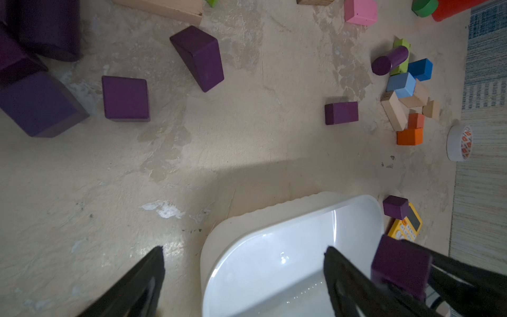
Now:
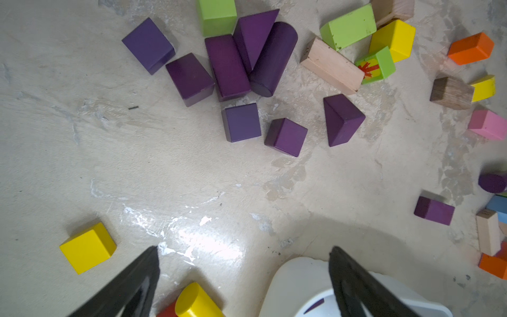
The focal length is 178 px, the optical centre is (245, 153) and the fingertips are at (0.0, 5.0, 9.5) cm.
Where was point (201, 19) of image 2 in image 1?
out of view
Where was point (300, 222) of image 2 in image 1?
[209, 186]
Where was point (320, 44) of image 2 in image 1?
out of view
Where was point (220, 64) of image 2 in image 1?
out of view
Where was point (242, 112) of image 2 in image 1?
[22, 90]
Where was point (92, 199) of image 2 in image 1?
out of view
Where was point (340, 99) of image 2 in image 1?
[188, 32]
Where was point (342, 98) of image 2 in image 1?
[191, 30]
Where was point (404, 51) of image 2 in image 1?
out of view
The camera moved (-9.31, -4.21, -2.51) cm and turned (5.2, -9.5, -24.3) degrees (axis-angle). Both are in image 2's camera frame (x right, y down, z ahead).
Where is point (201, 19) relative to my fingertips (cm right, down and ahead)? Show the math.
Same point in image 1: out of view, so can't triangulate
Depth ≈ 15.5 cm
Right of the camera ≈ -3.8 cm
Down from the camera ≈ -11.0 cm
From the fingertips = (right, down, depth) − fingertips = (-3.8, -11.0, 15.5) − (0.0, 5.0, 9.5) = (-3.8, -16.0, 6.0) cm
Between the fingers? no
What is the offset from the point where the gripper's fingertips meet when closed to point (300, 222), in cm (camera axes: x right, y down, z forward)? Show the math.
Same point in image 1: (209, 186)
Lens distortion: small
Without the rotation = (209, 186) rotated by (-5.2, 9.5, 24.3) degrees = (224, 190)
Disparity in x = 224 − 300 = -76 px
Pixels from centre = 224 − 245 = -21 px
Depth = (focal length × move right − pixels from centre × move ahead) ÷ disparity = (178 × (-9.31) − (-21) × (-2.51)) ÷ (-76) = (-1657.18 − 52.71) ÷ (-76) = -1709.89 ÷ (-76) = 22.5 cm
Right of the camera ≈ 7.0 cm
Down from the camera ≈ 8.2 cm
From the fingertips = (right, down, depth) − fingertips = (7.0, 8.2, 22.5) − (0.0, 5.0, 9.5) = (7.0, 3.2, 13.0) cm
Between the fingers? no
